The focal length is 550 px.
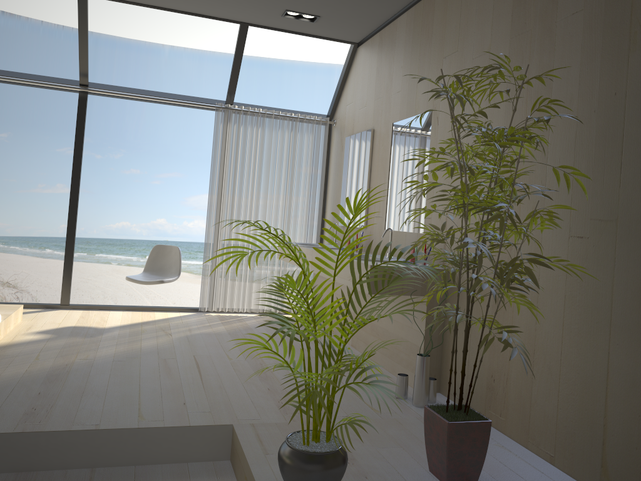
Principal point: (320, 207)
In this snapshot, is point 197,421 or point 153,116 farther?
point 153,116

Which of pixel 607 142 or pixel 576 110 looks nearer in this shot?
pixel 607 142

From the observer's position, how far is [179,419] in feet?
8.83

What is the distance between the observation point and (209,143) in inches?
615

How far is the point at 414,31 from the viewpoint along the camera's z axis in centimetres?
422

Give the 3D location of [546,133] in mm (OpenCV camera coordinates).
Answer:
(1110, -361, 2719)

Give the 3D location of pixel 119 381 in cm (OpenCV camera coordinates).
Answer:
(-116, 101, 320)

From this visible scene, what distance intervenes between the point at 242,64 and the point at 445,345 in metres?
13.6

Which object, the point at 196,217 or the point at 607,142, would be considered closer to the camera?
the point at 607,142

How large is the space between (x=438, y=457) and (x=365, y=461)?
1.07ft

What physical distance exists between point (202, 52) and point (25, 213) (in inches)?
249

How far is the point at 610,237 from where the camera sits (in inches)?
90.4

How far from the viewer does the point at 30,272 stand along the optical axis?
14.1 metres

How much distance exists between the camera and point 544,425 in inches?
101

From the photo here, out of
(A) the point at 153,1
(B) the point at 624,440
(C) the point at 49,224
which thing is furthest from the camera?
(C) the point at 49,224

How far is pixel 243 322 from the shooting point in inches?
206

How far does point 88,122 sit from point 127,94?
1047 centimetres

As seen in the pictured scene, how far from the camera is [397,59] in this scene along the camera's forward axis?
4.48 metres

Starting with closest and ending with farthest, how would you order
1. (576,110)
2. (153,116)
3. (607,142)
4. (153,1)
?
(607,142) < (576,110) < (153,1) < (153,116)

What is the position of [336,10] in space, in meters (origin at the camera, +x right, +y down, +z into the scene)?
(0.13, -1.62, 4.57)

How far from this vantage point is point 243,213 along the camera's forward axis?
5625 millimetres

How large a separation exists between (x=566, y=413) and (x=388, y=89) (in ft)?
9.58

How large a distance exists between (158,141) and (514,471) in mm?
14276
